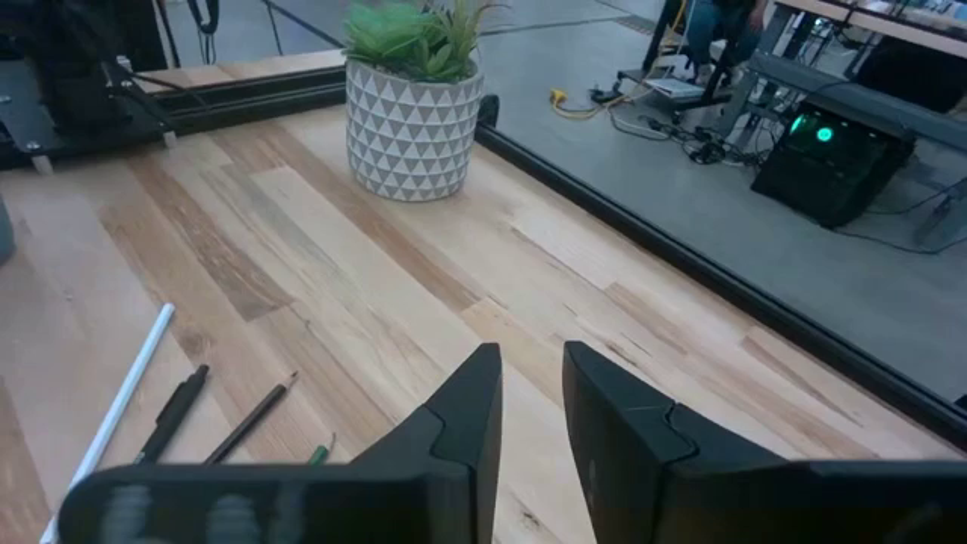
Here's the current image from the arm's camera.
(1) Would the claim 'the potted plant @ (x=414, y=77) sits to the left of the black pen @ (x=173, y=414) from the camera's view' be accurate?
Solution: no
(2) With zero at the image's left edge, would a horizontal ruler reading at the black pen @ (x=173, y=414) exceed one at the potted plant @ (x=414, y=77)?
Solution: no
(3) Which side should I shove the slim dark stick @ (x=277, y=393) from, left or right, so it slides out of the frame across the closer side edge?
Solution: right
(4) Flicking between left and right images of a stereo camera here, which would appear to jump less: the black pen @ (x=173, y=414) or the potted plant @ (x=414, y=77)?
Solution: the potted plant
